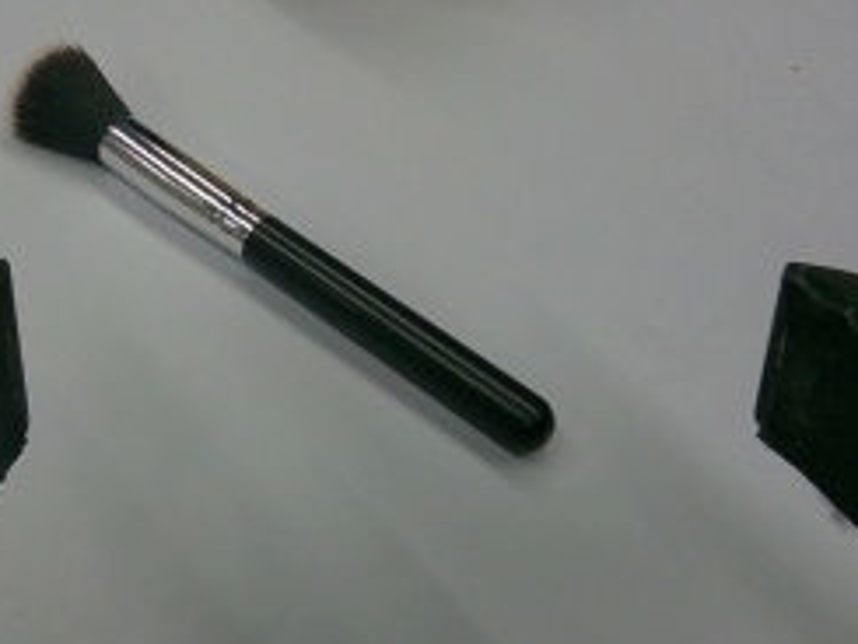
(1) Need the brush handle at pixel (436, 362)'s length.
1) 7.2 centimeters
2) 3.4 centimeters
Solution: 1
(2) How wide does the brush handle at pixel (436, 362) measure?
1) 1.1 centimeters
2) 7.7 centimeters
3) 2.2 centimeters
4) 4.1 centimeters
Solution: 1
